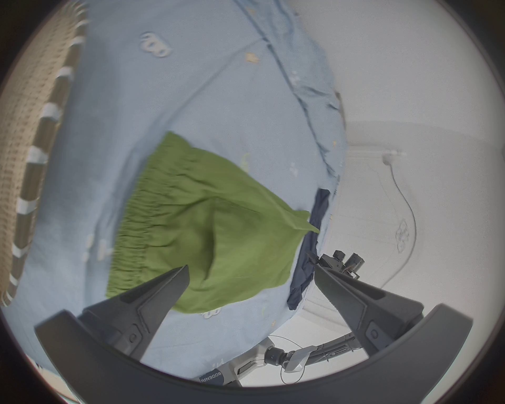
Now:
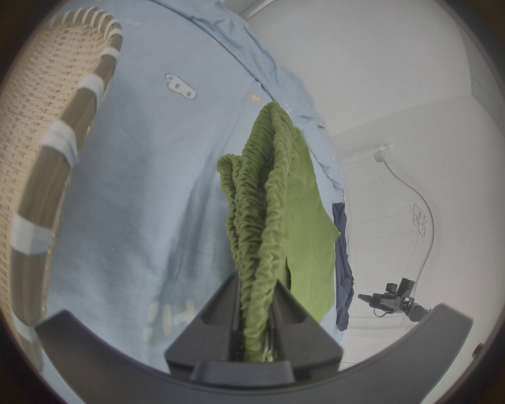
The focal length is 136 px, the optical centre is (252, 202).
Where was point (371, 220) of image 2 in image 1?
[355, 218]
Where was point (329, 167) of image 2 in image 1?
[327, 151]
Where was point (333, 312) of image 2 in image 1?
[284, 290]
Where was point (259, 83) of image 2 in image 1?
[266, 42]
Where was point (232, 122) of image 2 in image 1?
[203, 81]
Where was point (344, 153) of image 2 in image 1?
[355, 143]
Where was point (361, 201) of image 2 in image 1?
[353, 196]
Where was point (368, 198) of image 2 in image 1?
[360, 196]
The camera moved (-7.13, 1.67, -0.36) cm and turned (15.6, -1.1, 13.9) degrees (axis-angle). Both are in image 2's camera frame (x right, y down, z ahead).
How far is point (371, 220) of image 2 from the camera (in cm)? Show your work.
Same point in image 1: (355, 218)
Lens distortion: too large to triangulate
Depth by eye ≈ 79.0 cm
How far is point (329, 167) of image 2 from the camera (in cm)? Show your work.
Same point in image 1: (327, 151)
Lens distortion: too large to triangulate
Depth by eye ≈ 61.9 cm
